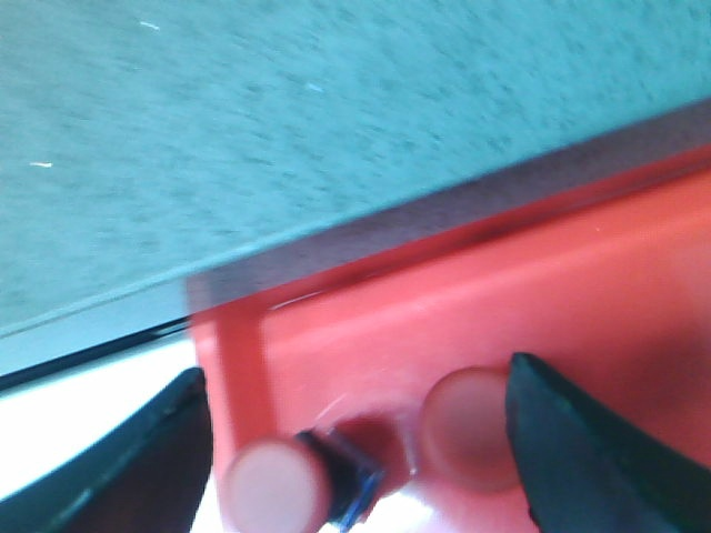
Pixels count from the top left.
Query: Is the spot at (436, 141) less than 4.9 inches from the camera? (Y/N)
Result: N.
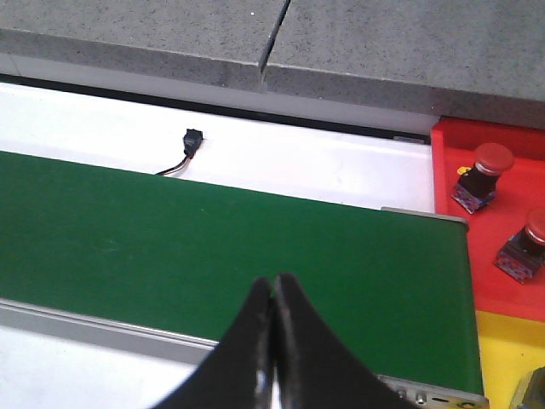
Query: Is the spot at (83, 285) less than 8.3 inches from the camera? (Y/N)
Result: N.
